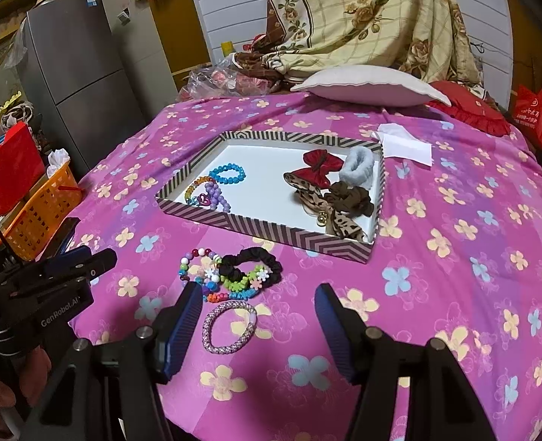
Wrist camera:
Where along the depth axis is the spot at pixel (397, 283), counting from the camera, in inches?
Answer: roughly 8.7 inches
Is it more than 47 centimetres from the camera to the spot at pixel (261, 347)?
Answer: no
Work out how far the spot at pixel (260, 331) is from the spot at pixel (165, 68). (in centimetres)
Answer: roughly 172.7 centimetres
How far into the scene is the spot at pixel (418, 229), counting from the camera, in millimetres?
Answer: roughly 262 millimetres
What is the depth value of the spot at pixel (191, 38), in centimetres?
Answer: roughly 103.0 centimetres
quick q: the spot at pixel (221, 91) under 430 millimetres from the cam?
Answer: no
